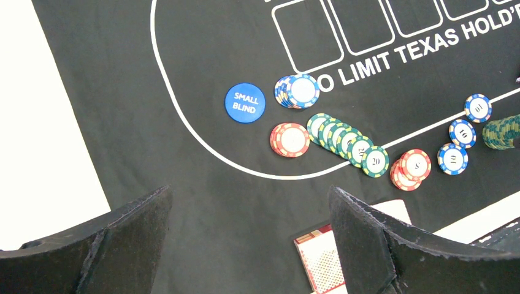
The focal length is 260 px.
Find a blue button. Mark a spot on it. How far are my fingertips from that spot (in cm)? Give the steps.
Where the fingertips would meet: pixel (249, 192), depth ≈ 14.8 cm
Blue button: pixel (244, 103), depth ≈ 31.6 cm
Forward = object depth - fingertip depth = 31.6 - 14.8 = 16.8 cm
Right of the fingertips ≈ -1.6 cm
Down from the fingertips ≈ -7.9 cm
Straight-line distance = √(forward² + right² + down²) = √(16.8² + (-1.6)² + (-7.9)²) = 18.6 cm
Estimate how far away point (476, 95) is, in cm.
35.9
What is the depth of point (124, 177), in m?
0.298
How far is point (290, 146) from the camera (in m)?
0.308
